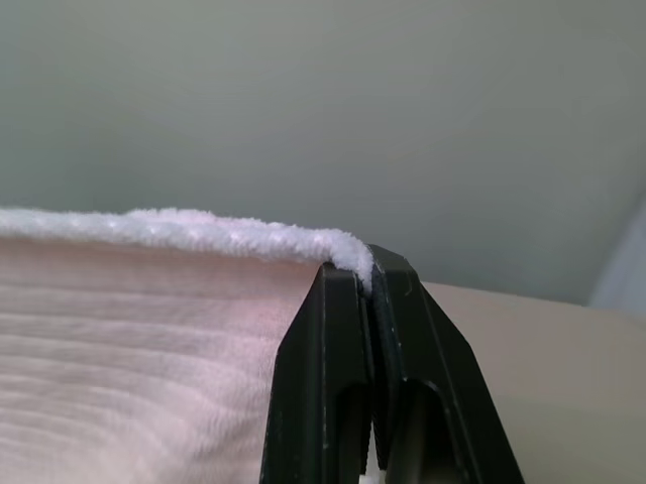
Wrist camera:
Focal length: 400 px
Which is the closer of the two, point (132,376) or point (216,252)? -> point (216,252)
Any idea how far point (249,439) is from point (126,278) in millimeters? -> 59 mm
Distance, point (132,376) to point (250,239) in millimeters? -> 72 mm
Please tell me whether point (250,239) or point (118,270) is farther from the camera. -> point (118,270)
the camera and point (249,439) more than 60 mm apart? (Y/N) -> Y
I'd like the distance from the camera to point (126,278). Use millimeters. -> 119 mm
What's the range from the camera to point (228,452) in millimeters? -> 109 mm
